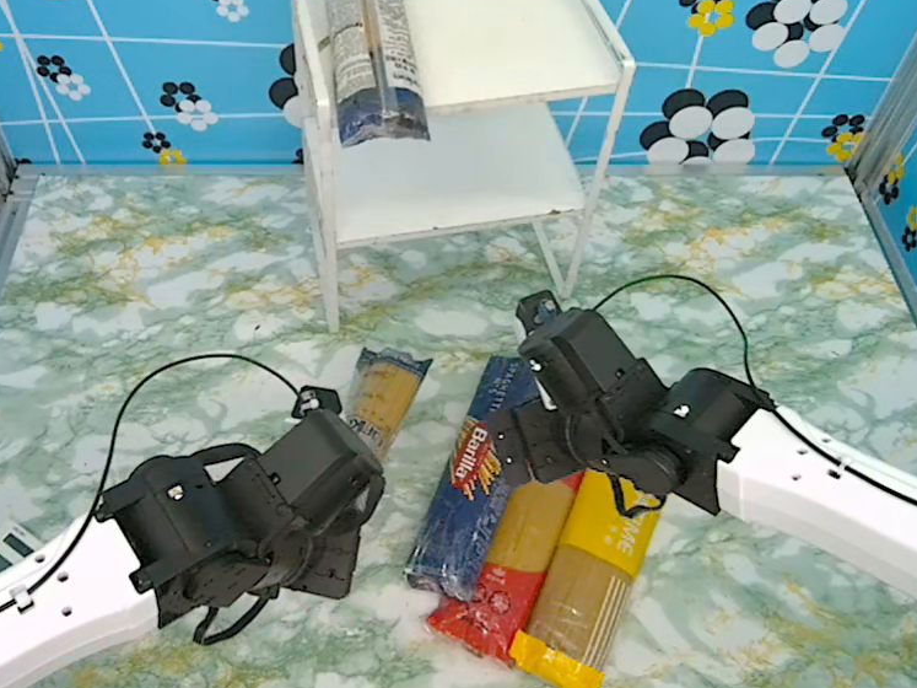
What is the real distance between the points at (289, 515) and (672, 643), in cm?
48.8
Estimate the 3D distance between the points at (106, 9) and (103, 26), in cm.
2.3
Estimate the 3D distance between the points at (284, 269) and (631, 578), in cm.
52.9
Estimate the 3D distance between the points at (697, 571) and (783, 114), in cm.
62.6
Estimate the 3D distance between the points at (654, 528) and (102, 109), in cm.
84.4
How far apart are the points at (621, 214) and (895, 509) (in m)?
0.717
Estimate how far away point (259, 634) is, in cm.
84.6
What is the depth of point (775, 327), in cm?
106.5
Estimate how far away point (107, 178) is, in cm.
122.7
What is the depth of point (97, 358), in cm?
104.5
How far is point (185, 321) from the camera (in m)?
1.076
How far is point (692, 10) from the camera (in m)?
1.081
